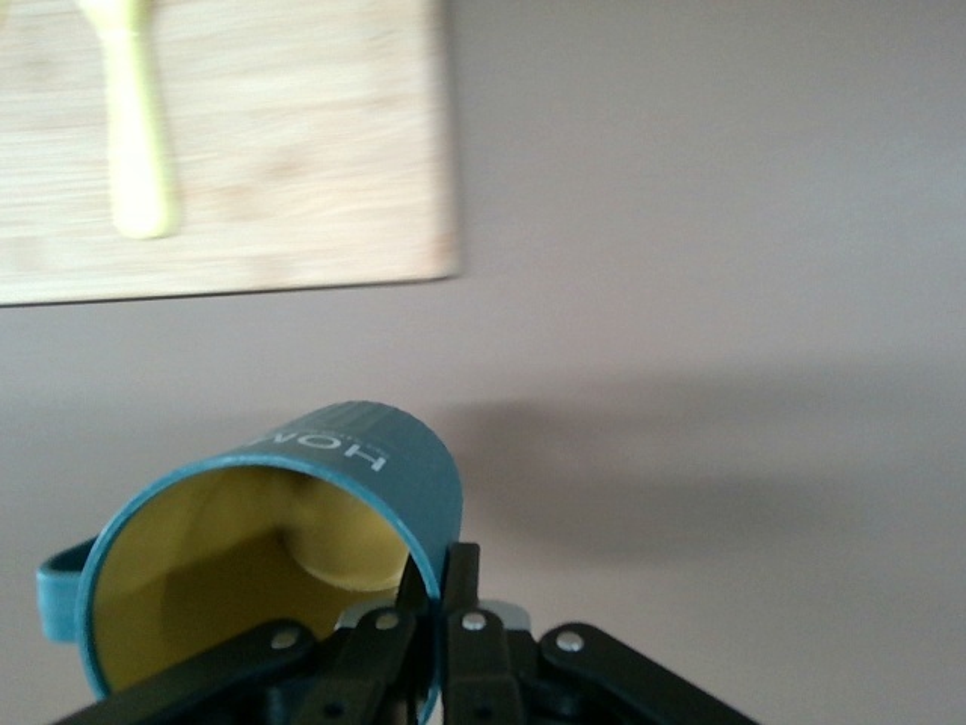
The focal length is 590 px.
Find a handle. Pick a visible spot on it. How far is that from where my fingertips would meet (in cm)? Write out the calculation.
Where the fingertips would meet: pixel (448, 577), depth ≈ 16.4 cm
Handle: pixel (58, 574), depth ≈ 14.2 cm
Forward = object depth − fingertip depth = 14.2 − 16.4 = -2.2 cm
Right of the fingertips ≈ -9.4 cm
Down from the fingertips ≈ -0.8 cm
Total distance = √(forward² + right² + down²) = √((-2.2)² + (-9.4)² + (-0.8)²) = 9.7 cm
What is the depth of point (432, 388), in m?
0.331
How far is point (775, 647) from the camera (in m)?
0.336
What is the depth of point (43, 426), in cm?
34.8
